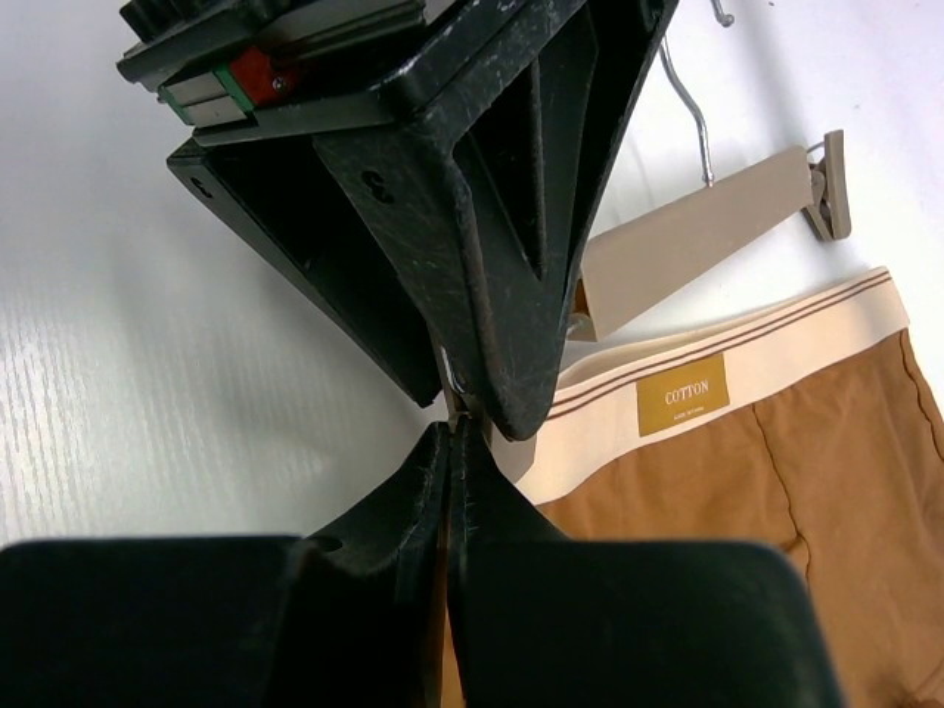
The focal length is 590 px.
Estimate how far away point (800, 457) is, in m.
0.274
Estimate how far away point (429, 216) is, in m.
0.078
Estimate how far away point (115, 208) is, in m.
0.182
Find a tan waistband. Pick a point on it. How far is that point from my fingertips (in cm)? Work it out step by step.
Where the fingertips would meet: pixel (454, 434), depth ≈ 14.9 cm
Tan waistband: pixel (624, 398), depth ≈ 24.0 cm
Ahead = object depth − fingertip depth = 24.0 − 14.9 = 9.1 cm
Right of the fingertips ≈ 6.7 cm
Down from the fingertips ≈ -0.2 cm
Total distance = √(ahead² + right² + down²) = √(9.1² + 6.7² + (-0.2)²) = 11.3 cm
